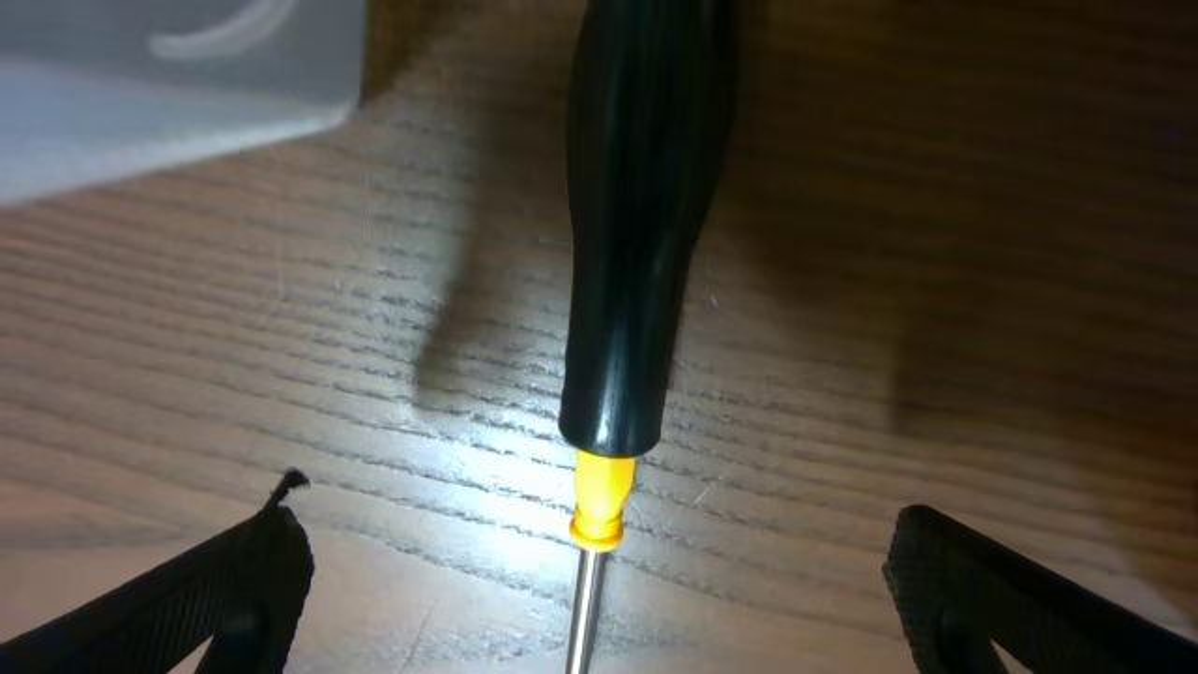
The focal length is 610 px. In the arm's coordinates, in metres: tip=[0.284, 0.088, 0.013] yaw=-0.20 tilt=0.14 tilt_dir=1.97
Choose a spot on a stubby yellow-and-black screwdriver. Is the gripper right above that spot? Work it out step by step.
Stubby yellow-and-black screwdriver: at (656, 57)
Where the gripper would land: (599, 504)
Gap right in the picture ≈ 0.008 m
Gap up in the picture ≈ 0.073 m
Picture right, in the arm's axes = (cos(yaw), sin(yaw)) = (cos(-0.20), sin(-0.20)) = (0.980, -0.199)
Picture up, in the arm's axes = (-sin(yaw), cos(yaw)) = (0.199, 0.980)
Move = gap right × picture right + gap up × picture up = 0.008 × (0.980, -0.199) + 0.073 × (0.199, 0.980) = (0.022, 0.070) m
New position = tip + move = (0.284, 0.088) + (0.022, 0.070) = (0.306, 0.158) m
Distance to move = √(0.022² + 0.070²) = 0.073 m
Lined up (within 0.02 m)? 0.073 ≥ 0.02, so no
